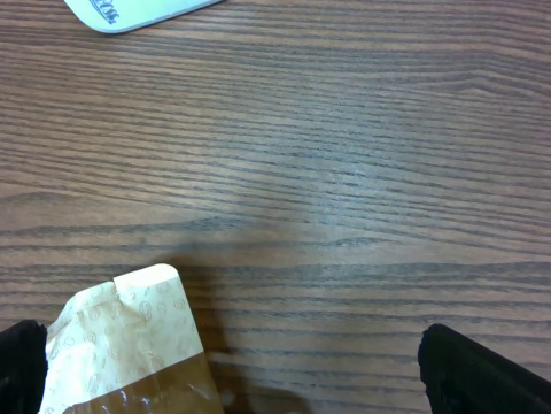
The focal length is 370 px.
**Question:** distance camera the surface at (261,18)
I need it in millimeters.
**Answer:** Somewhere near 200 mm.

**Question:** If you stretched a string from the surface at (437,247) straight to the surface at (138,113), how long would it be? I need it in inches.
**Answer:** Approximately 6.8 in.

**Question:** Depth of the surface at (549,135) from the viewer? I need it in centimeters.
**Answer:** Close to 19.7 cm.

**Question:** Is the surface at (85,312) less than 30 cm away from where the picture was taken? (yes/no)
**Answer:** Yes

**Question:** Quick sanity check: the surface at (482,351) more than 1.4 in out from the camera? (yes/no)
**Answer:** Yes

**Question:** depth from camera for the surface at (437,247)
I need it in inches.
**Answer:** It's about 7.6 in away.

